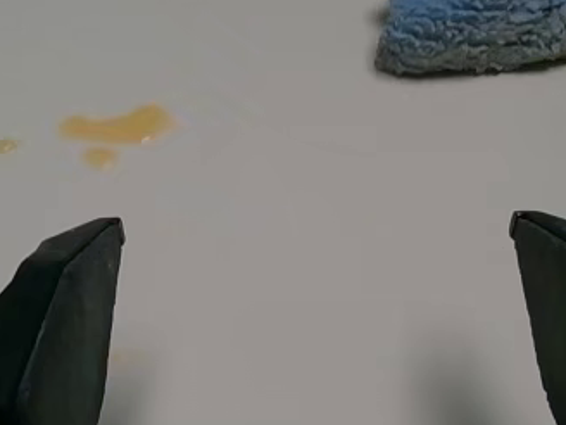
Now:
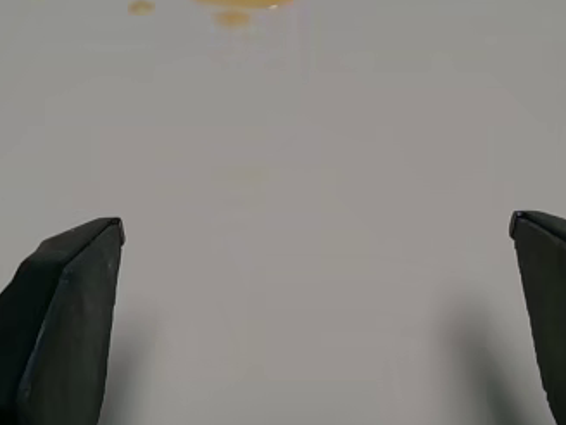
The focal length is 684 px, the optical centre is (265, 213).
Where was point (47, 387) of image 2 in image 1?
on the gripper
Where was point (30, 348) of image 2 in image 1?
on the gripper
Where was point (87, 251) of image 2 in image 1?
on the gripper
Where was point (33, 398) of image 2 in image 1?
on the gripper
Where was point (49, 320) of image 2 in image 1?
on the gripper
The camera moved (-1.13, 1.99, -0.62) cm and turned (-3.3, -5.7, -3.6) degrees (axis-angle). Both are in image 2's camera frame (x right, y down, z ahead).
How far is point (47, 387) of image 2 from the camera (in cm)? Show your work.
Same point in image 1: it moves with the camera, so can't triangulate
Estimated depth ≈ 8.5 cm
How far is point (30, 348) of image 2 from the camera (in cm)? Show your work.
Same point in image 1: it moves with the camera, so can't triangulate
Estimated depth ≈ 8.3 cm
